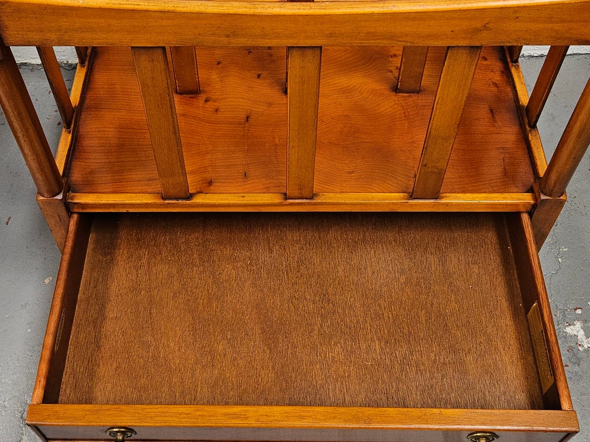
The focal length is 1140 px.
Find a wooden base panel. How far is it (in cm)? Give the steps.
Pixel: (257, 128)
Edges: (78, 128), (521, 128)
Size in pixels = 521 - 78 = 443 px
Actual size ≈ 40.8 cm
Depth = focal length × actual size / size in pixels = 1140 × 40.8 / 443 = 105.0 cm
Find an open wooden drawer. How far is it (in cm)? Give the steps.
Pixel: (302, 330)
Edges: (49, 330), (552, 335)
Size in pixels = √((552 - 49)² + (335 - 330)²) = 503 px
Actual size ≈ 42.8 cm
Depth = focal length × actual size / size in pixels = 1140 × 42.8 / 503 = 97.0 cm
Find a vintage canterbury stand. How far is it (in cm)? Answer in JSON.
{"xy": [305, 120], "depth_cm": 89.6}
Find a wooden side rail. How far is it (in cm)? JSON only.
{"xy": [309, 22], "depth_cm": 82.2}
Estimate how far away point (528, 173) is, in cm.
101.1
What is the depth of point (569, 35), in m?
0.84
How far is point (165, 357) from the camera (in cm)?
95.7
